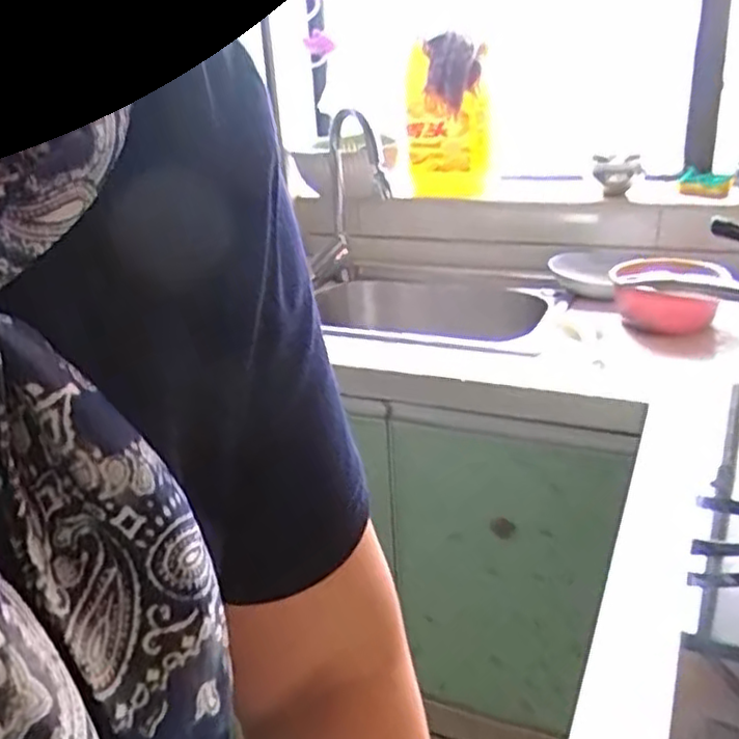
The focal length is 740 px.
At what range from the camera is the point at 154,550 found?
166mm

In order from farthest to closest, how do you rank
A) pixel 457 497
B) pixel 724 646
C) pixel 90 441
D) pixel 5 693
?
pixel 724 646 > pixel 457 497 > pixel 90 441 > pixel 5 693

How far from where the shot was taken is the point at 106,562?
16.5cm

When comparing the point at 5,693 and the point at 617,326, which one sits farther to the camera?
the point at 617,326

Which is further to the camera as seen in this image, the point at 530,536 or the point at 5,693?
the point at 530,536

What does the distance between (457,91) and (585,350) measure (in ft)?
2.263

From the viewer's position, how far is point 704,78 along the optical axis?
1594 millimetres

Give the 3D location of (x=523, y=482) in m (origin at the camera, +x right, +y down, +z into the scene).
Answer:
(0.221, 0.161, 1.053)

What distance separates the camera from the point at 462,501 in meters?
1.117

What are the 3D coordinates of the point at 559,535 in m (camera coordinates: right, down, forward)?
(0.276, 0.240, 1.066)

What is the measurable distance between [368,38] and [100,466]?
164.1cm

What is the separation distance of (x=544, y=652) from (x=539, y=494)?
0.286m

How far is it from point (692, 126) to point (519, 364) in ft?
2.877

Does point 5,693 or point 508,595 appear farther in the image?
point 508,595

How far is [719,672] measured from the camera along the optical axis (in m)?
2.014

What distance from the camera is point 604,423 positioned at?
0.946 meters

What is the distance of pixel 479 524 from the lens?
3.667 feet

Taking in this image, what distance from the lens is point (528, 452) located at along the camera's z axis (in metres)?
1.040

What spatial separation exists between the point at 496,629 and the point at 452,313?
0.680 m

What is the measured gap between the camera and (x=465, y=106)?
1.538 meters

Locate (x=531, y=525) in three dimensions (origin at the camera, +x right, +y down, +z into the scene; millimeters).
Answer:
(245, 236, 1111)

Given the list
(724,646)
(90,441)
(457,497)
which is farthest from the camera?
(724,646)

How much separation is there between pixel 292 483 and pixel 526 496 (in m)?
0.861
